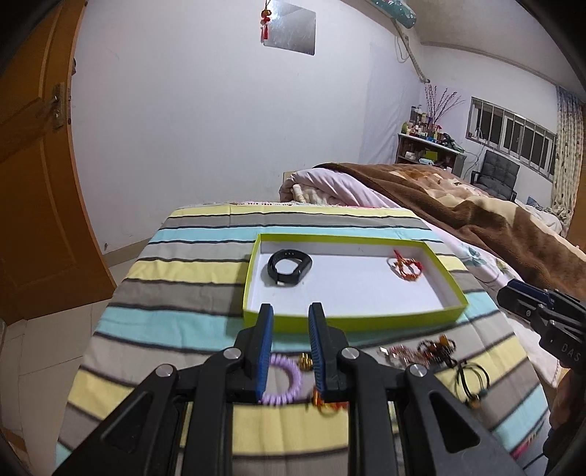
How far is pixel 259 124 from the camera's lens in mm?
1186

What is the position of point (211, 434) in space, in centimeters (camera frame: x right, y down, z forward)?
(-2.0, 4.6, 4.1)

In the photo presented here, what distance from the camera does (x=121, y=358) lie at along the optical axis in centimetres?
16.7

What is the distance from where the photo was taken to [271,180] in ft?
4.725

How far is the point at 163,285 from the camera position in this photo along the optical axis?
26.3cm

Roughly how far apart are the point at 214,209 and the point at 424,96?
9.292 feet

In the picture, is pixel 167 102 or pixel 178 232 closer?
pixel 178 232

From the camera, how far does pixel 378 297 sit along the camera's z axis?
0.269 meters

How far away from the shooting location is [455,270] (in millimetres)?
315

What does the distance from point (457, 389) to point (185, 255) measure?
403 millimetres

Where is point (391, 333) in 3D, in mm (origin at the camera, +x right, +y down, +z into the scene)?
(115, 92, 225)

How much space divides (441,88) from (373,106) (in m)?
1.176

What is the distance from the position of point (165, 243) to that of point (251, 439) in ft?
1.064

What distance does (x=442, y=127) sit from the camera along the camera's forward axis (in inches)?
72.60

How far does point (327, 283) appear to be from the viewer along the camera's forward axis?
0.948ft

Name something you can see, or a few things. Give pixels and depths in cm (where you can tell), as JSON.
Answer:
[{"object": "black band", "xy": [289, 267]}, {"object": "lime-rimmed white tray", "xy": [352, 322], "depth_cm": 21.0}, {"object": "purple coil tie", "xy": [288, 381]}, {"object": "red beaded bracelet", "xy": [407, 269]}, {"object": "tiled floor", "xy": [55, 341]}]

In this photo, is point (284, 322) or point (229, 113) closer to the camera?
point (284, 322)

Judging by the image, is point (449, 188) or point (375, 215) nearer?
point (375, 215)
